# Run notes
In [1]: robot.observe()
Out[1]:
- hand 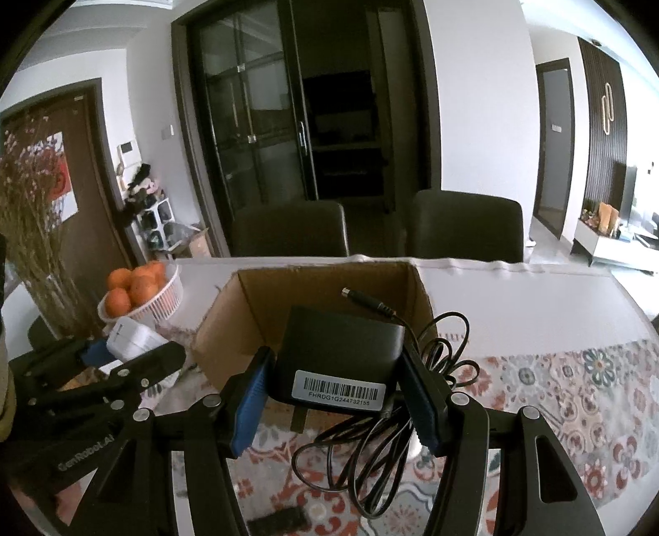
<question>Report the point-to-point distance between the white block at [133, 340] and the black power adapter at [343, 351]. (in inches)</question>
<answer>about 5 inches</answer>
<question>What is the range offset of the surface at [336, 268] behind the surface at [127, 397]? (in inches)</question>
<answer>about 10 inches</answer>
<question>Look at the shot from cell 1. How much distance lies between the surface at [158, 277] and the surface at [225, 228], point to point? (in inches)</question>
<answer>about 53 inches</answer>
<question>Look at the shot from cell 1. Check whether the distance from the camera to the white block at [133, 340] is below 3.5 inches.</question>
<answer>no</answer>
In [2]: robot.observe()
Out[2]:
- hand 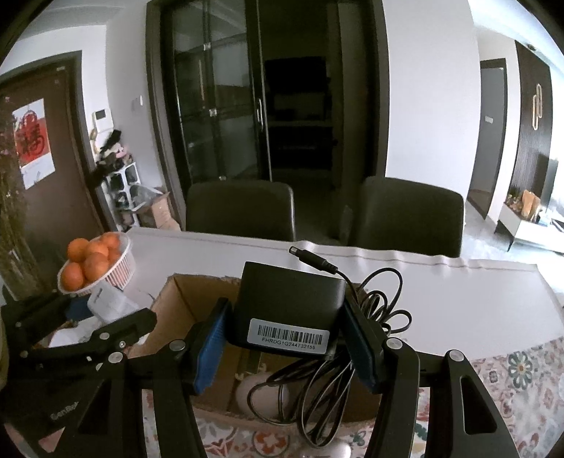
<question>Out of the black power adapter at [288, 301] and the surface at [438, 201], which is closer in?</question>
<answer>the black power adapter at [288, 301]</answer>
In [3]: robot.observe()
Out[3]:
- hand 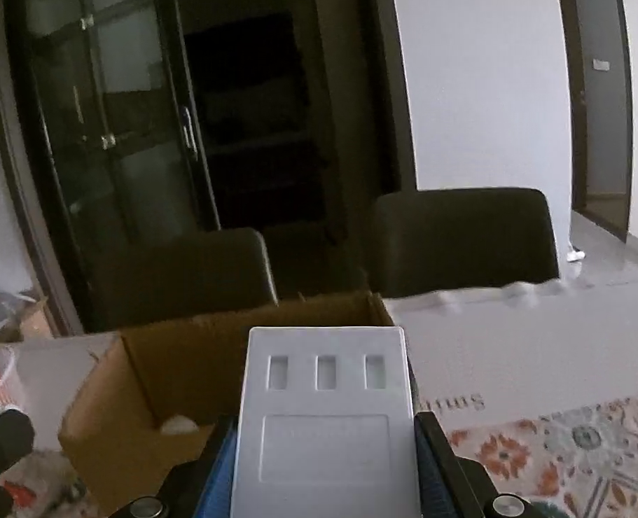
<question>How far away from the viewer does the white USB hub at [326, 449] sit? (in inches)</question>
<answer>about 4 inches</answer>
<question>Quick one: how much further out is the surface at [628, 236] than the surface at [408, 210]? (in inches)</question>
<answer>about 64 inches</answer>
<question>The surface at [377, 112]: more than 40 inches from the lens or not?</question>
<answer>yes</answer>
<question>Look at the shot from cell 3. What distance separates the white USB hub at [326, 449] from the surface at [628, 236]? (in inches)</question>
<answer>about 126 inches</answer>
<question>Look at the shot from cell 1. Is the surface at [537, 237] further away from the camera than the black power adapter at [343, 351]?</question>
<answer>yes</answer>
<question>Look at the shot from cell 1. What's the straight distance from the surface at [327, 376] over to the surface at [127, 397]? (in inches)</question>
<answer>about 4 inches</answer>
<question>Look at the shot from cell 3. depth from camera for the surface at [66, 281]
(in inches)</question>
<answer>about 66 inches</answer>
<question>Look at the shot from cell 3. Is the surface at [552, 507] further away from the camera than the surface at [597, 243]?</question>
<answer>no</answer>
